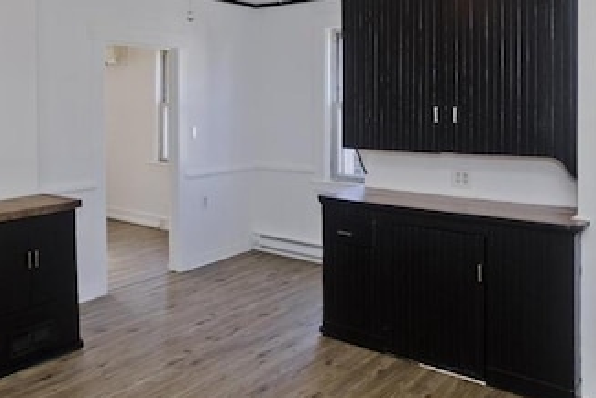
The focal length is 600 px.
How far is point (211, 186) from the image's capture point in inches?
228

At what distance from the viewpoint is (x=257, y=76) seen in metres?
6.15

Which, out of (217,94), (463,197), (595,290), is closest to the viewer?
(595,290)

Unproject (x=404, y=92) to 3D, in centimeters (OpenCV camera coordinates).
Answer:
(68, -70, 396)

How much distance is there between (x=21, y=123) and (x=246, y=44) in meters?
2.90

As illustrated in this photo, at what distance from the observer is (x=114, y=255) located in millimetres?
6003

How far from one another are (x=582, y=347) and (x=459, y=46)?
1.76 m

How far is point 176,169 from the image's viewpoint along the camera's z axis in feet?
17.7

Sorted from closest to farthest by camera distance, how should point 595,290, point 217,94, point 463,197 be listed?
point 595,290
point 463,197
point 217,94

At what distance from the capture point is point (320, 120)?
5.82m

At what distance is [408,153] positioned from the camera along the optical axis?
13.8ft

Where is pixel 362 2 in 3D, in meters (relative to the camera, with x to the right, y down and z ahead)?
(0.43, -1.34, 4.05)

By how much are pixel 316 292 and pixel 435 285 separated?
1.49 metres

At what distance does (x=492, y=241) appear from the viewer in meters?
3.51

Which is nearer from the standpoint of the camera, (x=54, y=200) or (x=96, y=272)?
(x=54, y=200)

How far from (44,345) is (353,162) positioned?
10.8 feet

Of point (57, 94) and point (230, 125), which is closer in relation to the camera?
point (57, 94)

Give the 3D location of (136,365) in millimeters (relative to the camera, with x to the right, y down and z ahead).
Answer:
(-958, 970, 3586)

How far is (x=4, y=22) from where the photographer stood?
347cm

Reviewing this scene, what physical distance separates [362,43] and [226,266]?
2619 mm

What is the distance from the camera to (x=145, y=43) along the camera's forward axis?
16.2 ft

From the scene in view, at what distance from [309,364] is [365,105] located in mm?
1700

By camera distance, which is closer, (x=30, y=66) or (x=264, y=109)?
(x=30, y=66)
